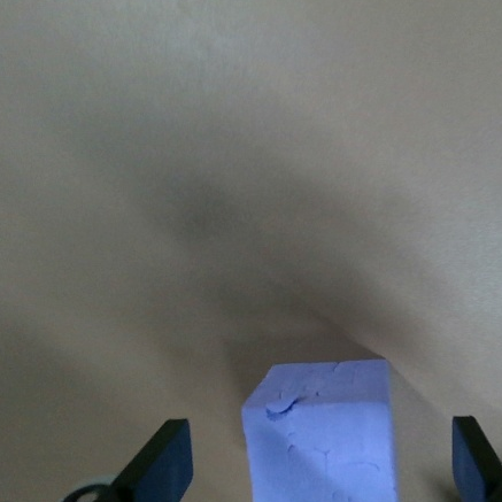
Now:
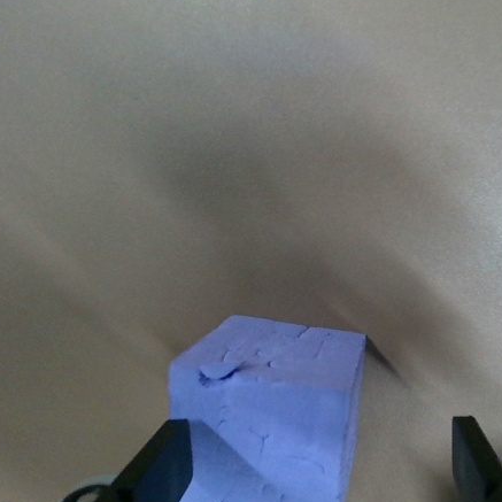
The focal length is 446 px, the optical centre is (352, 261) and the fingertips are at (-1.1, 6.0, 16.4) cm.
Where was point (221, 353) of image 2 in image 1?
[277, 393]
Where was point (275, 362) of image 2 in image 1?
[322, 392]
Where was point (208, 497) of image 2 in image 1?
out of view
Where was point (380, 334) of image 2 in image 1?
[396, 358]
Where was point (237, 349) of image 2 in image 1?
[288, 389]
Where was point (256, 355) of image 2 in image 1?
[305, 390]
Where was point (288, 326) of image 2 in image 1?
[322, 365]
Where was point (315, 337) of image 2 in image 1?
[346, 368]
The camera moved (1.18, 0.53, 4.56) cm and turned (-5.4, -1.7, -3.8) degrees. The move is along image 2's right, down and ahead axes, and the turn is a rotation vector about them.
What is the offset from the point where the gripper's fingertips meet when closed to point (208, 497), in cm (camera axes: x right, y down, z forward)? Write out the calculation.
Match in image 1: out of view, so can't triangulate
Estimated depth: about 14.4 cm
Right of the camera = (x - centre x) * depth / focal length = (208 - 352) * 14.4 / 446 = -4.6 cm
Down from the camera = (y - centre y) * depth / focal length = (497 - 261) * 14.4 / 446 = 7.6 cm
Offset = (right, down, depth) - fingertips = (-4.6, 7.6, 14.4) - (-1.1, 6.0, 16.4) = (-3.5, 1.6, -2.0) cm
Between the fingers? maybe
